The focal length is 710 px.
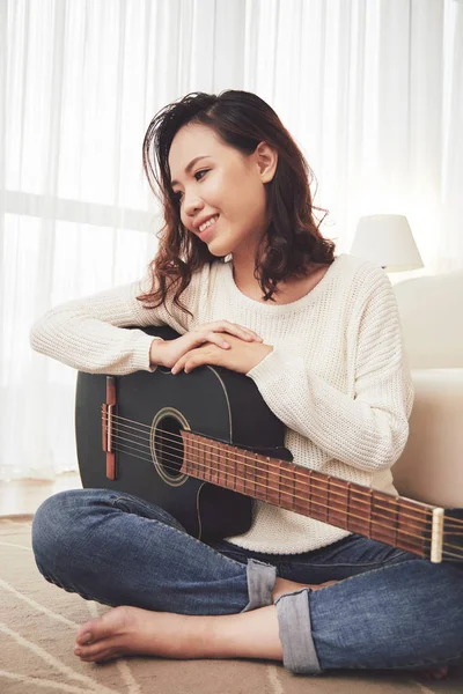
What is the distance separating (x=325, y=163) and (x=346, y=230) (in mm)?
345

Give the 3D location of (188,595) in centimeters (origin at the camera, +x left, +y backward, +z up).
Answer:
(7, -108, -38)

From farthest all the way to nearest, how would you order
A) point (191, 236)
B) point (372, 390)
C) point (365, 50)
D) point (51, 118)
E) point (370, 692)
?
point (365, 50), point (51, 118), point (191, 236), point (372, 390), point (370, 692)

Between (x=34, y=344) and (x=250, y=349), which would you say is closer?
(x=250, y=349)

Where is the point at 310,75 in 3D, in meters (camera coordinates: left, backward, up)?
(-0.38, -3.38, 1.29)

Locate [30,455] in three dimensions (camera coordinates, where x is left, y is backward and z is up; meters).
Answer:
(0.77, -2.74, -0.42)

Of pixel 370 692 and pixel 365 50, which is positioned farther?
pixel 365 50

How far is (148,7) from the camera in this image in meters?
2.89

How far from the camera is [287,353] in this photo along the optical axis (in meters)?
1.15

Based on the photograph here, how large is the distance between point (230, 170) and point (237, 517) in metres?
0.61

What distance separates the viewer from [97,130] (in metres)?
2.83

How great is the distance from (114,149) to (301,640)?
231 centimetres

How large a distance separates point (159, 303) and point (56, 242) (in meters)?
1.52

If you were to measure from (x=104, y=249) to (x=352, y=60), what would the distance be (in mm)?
1632

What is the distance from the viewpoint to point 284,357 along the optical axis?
3.69 feet

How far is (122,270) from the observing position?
295 cm

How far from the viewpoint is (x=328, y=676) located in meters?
1.00

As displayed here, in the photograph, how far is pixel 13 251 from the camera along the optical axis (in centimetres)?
270

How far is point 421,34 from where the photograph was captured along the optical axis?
3.72m

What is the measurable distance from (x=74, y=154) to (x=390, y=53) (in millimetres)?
1809

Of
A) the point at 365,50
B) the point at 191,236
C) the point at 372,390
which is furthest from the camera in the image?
the point at 365,50

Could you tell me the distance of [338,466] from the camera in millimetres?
1163

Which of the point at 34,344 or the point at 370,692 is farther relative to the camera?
the point at 34,344
